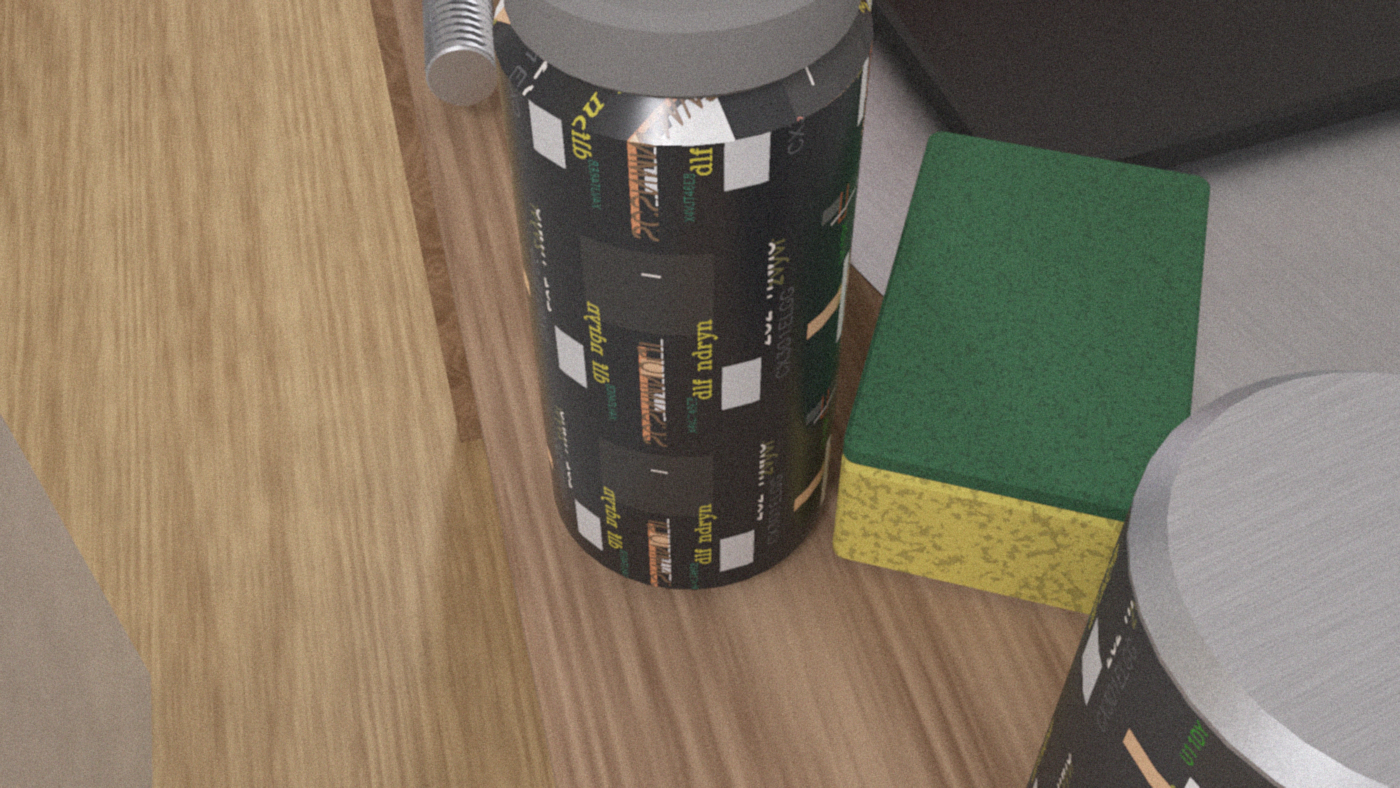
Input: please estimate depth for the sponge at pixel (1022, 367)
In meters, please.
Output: 0.300
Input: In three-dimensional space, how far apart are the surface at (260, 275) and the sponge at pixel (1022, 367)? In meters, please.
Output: 1.111
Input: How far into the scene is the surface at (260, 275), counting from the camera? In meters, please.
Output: 1.308
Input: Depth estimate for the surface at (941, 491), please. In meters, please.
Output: 0.289
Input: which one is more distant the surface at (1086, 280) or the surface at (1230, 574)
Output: surface at (1086, 280)
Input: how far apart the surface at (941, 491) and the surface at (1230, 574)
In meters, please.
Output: 0.107
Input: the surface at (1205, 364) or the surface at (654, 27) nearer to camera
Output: surface at (654, 27)
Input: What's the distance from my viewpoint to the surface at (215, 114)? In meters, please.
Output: 1.455
